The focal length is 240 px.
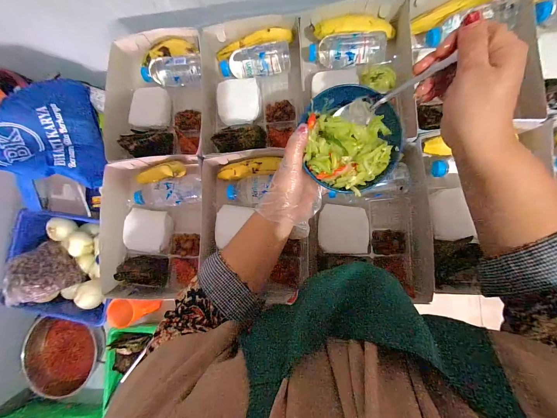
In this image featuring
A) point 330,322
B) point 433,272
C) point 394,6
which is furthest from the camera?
point 394,6

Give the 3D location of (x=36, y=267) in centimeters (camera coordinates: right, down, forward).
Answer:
(-66.7, 16.2, 66.3)

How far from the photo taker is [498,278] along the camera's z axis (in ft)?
0.920

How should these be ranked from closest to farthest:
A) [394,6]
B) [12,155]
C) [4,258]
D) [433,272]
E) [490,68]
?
[490,68]
[433,272]
[394,6]
[12,155]
[4,258]

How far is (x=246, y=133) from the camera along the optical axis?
18.29 inches

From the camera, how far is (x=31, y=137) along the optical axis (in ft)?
1.947

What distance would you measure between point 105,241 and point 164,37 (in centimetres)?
45.1

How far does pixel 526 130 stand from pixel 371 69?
0.295 m

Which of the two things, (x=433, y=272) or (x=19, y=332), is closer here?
(x=433, y=272)

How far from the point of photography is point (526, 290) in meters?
0.258

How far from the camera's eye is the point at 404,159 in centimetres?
45.2

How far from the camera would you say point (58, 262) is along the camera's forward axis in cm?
71.6

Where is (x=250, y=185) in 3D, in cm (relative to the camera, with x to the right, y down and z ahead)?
(-5.6, -4.6, 47.7)

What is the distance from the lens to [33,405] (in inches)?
28.07

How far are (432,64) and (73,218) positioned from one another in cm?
97.8

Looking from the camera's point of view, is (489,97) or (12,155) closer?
(489,97)

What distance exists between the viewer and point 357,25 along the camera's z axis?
0.479 meters

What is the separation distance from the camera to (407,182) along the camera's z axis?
0.452 meters

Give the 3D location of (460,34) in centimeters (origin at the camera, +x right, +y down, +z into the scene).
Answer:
(17.4, -16.7, 23.0)

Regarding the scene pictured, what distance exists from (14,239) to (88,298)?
272mm

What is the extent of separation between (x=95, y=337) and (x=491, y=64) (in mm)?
1038

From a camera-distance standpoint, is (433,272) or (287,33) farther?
(287,33)

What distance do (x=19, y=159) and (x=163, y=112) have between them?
0.387m
